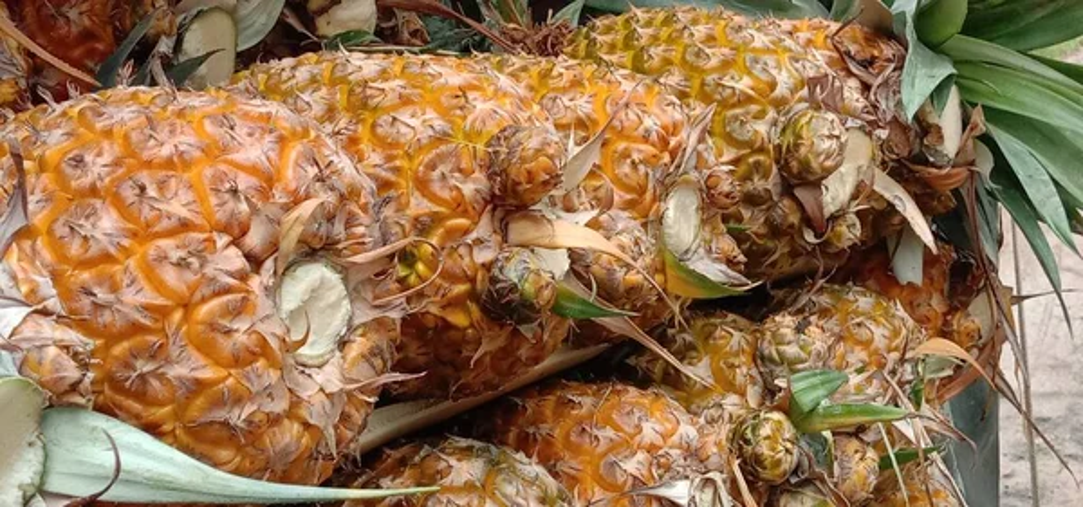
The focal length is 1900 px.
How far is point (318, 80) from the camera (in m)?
0.686
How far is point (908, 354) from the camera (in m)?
0.862
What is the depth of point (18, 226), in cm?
53.4
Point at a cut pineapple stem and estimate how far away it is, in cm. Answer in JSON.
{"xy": [314, 309], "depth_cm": 58.0}
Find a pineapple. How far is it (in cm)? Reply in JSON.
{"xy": [443, 201], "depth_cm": 64.8}
